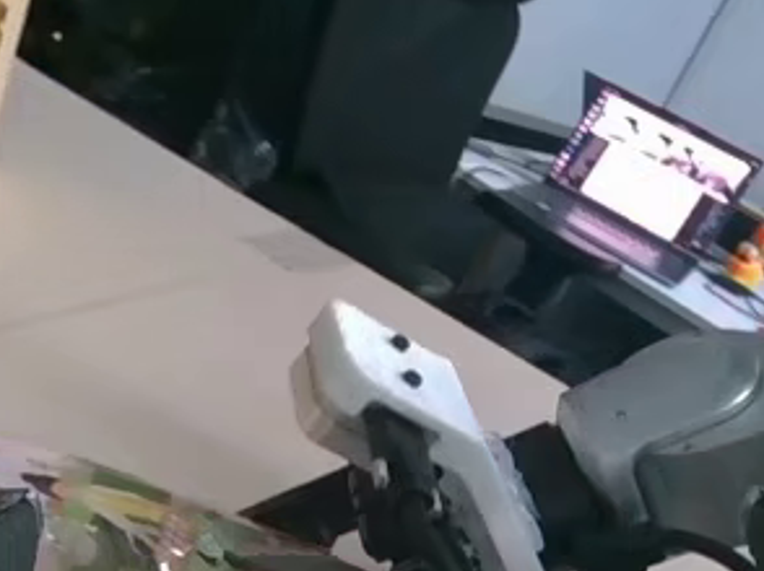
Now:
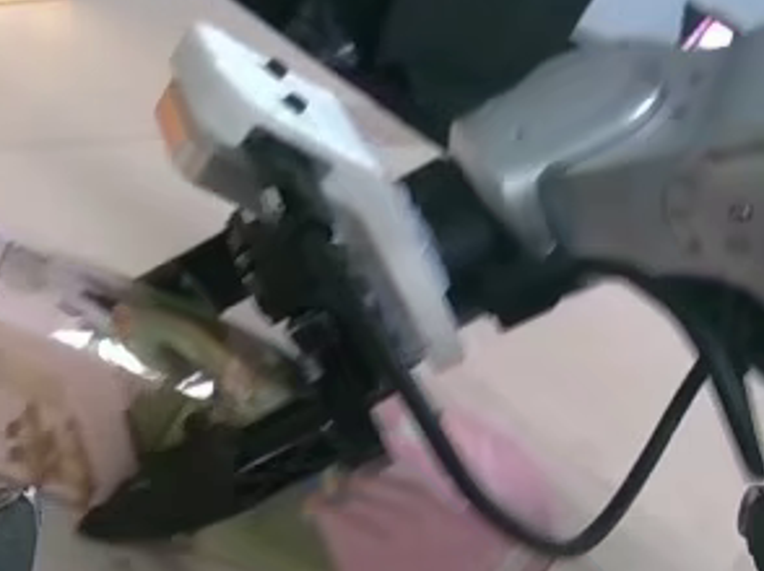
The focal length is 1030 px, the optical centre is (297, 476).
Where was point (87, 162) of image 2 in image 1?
[20, 349]
